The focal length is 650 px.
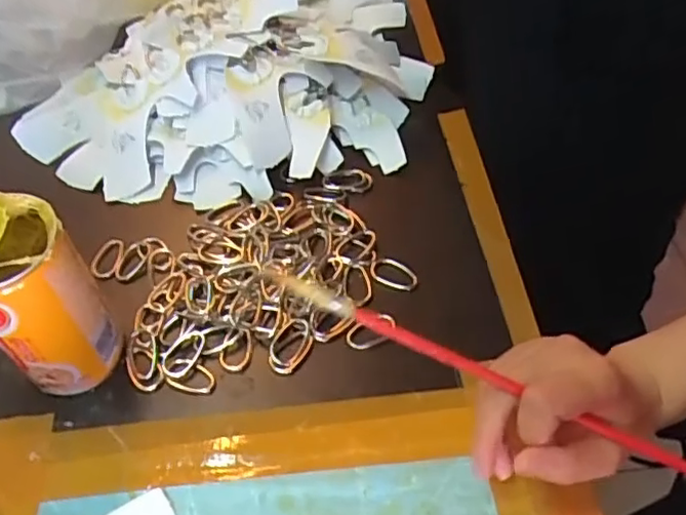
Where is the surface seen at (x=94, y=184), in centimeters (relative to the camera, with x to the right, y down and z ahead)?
(-19.3, -5.7, 49.6)

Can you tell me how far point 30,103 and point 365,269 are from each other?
34.7cm

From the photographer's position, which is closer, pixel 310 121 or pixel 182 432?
pixel 182 432

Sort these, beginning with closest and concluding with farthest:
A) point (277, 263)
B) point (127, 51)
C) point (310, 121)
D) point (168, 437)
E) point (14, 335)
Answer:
point (14, 335) < point (168, 437) < point (277, 263) < point (310, 121) < point (127, 51)

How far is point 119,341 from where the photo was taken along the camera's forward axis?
0.41 meters

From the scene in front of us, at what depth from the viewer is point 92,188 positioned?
1.633 ft

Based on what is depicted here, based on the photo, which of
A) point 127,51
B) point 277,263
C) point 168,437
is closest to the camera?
point 168,437

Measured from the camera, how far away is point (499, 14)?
583 millimetres

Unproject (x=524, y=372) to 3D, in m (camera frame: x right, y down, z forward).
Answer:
(0.092, 0.058, 0.333)

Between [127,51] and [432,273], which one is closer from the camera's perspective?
[432,273]

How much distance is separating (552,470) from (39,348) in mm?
276

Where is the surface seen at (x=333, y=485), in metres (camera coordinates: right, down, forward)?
(-0.005, 0.128, 0.364)

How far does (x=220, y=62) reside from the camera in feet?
1.64

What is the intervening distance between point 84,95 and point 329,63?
21.4 cm

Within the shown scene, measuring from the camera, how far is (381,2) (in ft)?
1.85

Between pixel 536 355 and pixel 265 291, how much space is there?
0.18 metres

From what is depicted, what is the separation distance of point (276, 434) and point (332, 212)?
169mm

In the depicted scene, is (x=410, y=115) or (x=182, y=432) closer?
(x=182, y=432)

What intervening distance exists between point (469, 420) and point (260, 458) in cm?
12.4

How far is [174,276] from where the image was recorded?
1.452ft

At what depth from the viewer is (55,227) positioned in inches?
13.01

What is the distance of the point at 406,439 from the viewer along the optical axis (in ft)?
1.24

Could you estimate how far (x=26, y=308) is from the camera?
12.91 inches
